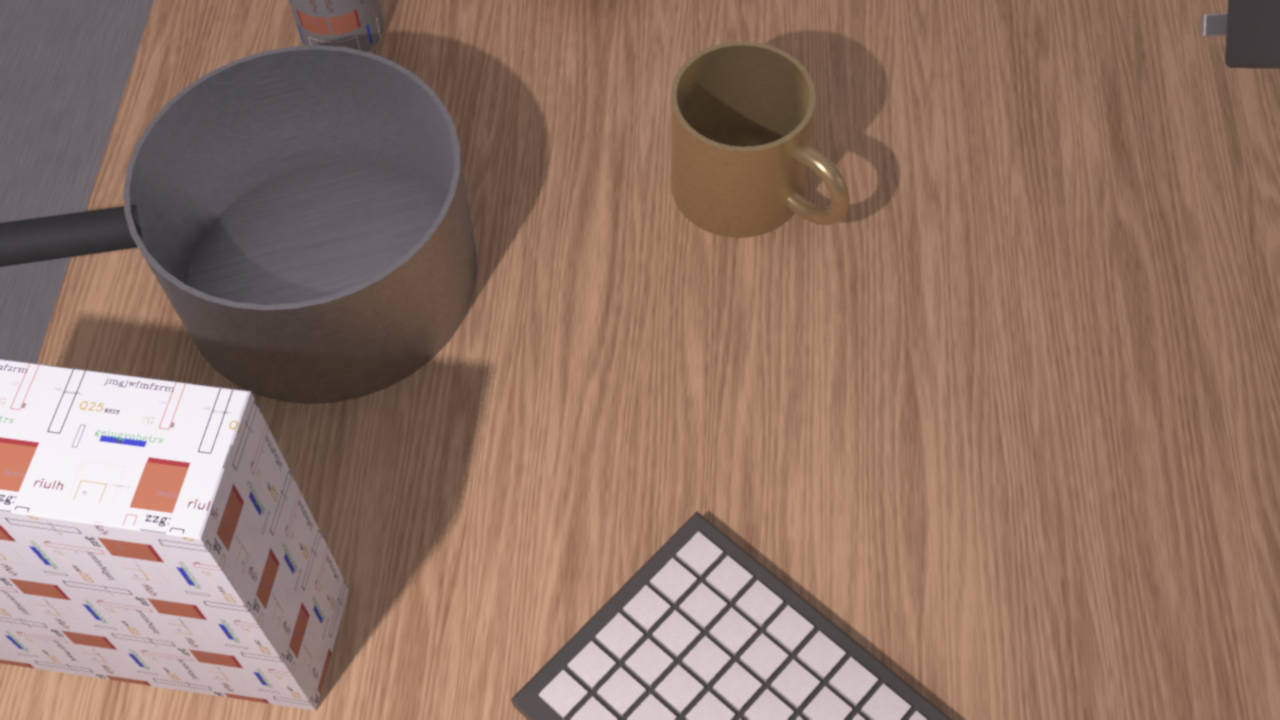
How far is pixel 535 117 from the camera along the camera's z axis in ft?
2.875

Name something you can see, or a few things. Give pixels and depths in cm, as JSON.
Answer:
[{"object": "pot", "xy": [294, 222], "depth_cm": 83.4}]

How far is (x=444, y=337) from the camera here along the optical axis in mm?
787

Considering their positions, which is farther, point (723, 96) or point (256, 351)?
point (723, 96)

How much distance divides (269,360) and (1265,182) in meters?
0.566

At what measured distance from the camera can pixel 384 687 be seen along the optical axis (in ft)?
2.277

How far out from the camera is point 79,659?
2.219 feet

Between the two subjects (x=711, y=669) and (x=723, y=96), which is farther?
(x=723, y=96)

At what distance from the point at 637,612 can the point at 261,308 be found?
0.230m

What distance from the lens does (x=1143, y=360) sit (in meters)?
0.779

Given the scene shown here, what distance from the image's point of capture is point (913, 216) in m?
0.832

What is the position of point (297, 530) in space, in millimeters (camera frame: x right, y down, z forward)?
(-148, 74, 628)

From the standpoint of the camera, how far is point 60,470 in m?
0.536

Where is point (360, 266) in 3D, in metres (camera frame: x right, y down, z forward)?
(-0.157, -0.052, 0.817)

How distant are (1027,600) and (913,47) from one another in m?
0.364

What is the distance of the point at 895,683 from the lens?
2.216 feet

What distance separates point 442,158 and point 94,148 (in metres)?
1.237

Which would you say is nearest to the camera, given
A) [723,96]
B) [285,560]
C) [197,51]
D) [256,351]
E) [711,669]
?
[285,560]
